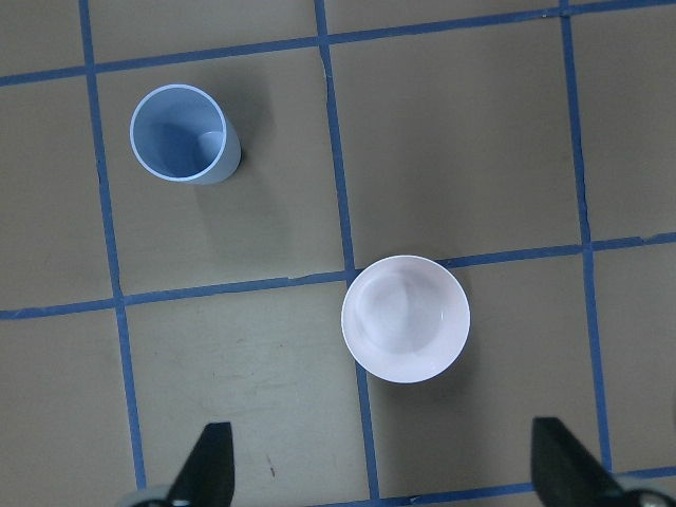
The camera depth at the point at column 116, row 356 is 51 cm.
The depth of the point at column 449, row 295 is 48 cm.
The point at column 297, row 413 lies at roughly 51 cm from the camera.
The point at column 126, row 167 and the point at column 449, row 295 sit about 36 cm from each other.
The depth of the point at column 147, row 248 is 51 cm.
The distance between the camera and the point at column 126, row 167 comes out to 51 cm.
The 3D distance between the point at column 116, row 356 and the point at column 13, row 396 comes to 12 cm.
